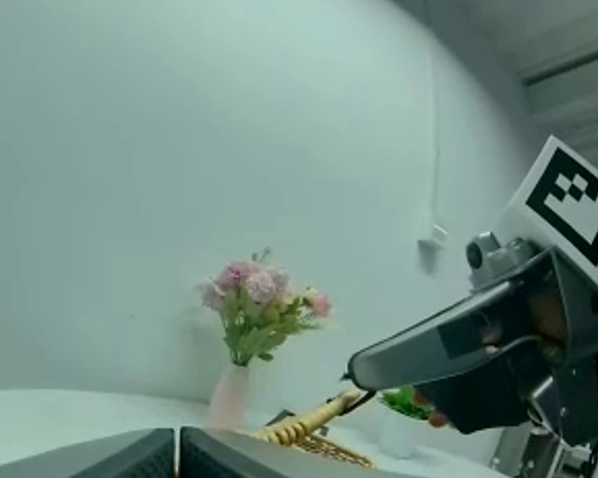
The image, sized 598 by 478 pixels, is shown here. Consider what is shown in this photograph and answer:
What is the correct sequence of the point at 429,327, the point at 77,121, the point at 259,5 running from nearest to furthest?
the point at 429,327
the point at 77,121
the point at 259,5

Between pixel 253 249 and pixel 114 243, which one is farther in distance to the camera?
pixel 253 249

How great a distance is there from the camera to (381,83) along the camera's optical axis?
40.45 inches

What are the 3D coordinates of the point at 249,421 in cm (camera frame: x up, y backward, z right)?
(-38.3, -59.7, -8.3)

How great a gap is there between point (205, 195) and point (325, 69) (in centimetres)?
54.1

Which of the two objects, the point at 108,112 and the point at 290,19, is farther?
the point at 290,19

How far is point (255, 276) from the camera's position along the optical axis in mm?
483

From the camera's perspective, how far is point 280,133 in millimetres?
780

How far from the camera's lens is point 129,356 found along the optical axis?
1.732 ft

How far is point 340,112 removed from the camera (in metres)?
0.902

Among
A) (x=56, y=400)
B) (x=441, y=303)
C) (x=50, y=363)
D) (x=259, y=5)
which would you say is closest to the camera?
(x=56, y=400)

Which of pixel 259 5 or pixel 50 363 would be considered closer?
pixel 50 363

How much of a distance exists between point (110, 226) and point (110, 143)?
0.177 metres

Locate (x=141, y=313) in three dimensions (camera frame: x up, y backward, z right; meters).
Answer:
(-0.147, -0.552, -0.304)

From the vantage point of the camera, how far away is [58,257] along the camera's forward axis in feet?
1.546

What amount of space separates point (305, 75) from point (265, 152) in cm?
27.9

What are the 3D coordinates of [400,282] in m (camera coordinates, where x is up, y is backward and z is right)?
(-0.123, -0.969, 0.302)

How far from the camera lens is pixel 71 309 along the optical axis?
47.4 centimetres

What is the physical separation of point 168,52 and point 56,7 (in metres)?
0.298

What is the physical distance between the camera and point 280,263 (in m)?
0.741

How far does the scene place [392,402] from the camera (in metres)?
0.708

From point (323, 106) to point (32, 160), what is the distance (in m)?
0.734

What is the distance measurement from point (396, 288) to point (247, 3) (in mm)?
901
